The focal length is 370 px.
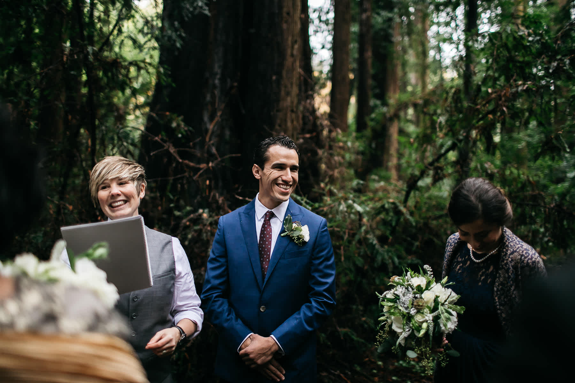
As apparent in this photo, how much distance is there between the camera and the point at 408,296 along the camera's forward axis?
2219mm

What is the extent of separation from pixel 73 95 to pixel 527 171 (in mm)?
6013

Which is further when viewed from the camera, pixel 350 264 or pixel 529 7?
pixel 529 7

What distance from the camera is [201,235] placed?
13.8 feet

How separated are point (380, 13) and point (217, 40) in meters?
8.75

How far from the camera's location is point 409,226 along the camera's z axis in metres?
5.37

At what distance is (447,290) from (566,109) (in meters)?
3.48

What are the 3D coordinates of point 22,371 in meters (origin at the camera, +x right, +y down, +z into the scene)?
(-0.63, 0.43, 0.88)

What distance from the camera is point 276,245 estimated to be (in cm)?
261

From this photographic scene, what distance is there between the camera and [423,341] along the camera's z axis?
2129 mm

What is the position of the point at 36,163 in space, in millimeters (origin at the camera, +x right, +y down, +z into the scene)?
(-719, -79, 1052)

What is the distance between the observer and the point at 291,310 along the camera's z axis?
2.62 meters

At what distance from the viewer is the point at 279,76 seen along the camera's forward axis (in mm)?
4352

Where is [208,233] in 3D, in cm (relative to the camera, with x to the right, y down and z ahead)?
(-89, 47, 410)

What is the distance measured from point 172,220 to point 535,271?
3.69 m

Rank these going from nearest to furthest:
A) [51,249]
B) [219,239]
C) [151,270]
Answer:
[151,270], [219,239], [51,249]

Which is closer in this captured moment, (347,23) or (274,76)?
(274,76)

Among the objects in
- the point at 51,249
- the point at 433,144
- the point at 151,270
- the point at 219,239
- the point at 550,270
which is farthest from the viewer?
the point at 433,144

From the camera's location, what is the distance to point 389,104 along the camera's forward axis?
796 centimetres

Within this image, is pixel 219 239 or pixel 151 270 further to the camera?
pixel 219 239

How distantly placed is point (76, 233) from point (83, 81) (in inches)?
170

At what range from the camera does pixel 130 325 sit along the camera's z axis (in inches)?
84.4

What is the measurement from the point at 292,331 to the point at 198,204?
8.36 ft
